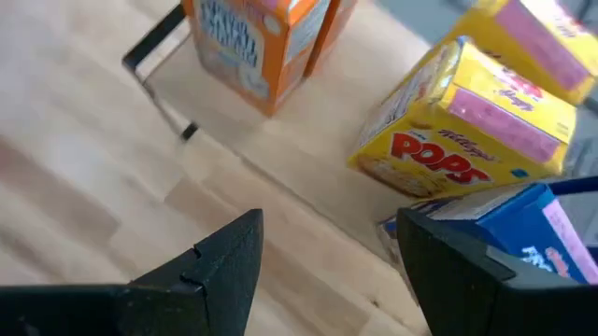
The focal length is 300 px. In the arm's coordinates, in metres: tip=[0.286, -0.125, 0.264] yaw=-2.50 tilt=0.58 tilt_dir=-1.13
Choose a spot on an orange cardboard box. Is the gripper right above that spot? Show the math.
Orange cardboard box: at (329, 32)
Going straight down, the gripper lands at: (285, 229)
Error right in the image ≈ 0.014 m
Error up in the image ≈ 0.123 m
Image right, in the arm's axes = (cos(yaw), sin(yaw)) = (cos(-2.50), sin(-2.50)) = (-0.801, -0.598)
Image up, in the arm's axes = (-sin(yaw), cos(yaw)) = (0.598, -0.801)
Move = error right × image right + error up × image up = 0.014 × (-0.801, -0.598) + 0.123 × (0.598, -0.801) = (0.062, -0.107) m
Target = tip + move = (0.286, -0.125) + (0.062, -0.107) = (0.348, -0.232) m
Distance to move = √(0.062² + (-0.107)²) = 0.124 m
Lined up (within 0.02 m)? 0.124 ≥ 0.02, so no
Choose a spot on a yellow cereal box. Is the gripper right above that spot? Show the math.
Yellow cereal box: at (468, 132)
Going straight down, the gripper lands at: (285, 229)
Error right in the image ≈ 0.072 m
Error up in the image ≈ 0.043 m
Image right, in the arm's axes = (cos(yaw), sin(yaw)) = (cos(-2.50), sin(-2.50)) = (-0.801, -0.598)
Image up, in the arm's axes = (-sin(yaw), cos(yaw)) = (0.598, -0.801)
Move = error right × image right + error up × image up = 0.072 × (-0.801, -0.598) + 0.043 × (0.598, -0.801) = (-0.032, -0.077) m
Target = tip + move = (0.286, -0.125) + (-0.032, -0.077) = (0.254, -0.202) m
Distance to move = √((-0.032)² + (-0.077)²) = 0.083 m
Lined up (within 0.02 m)? 0.083 ≥ 0.02, so no
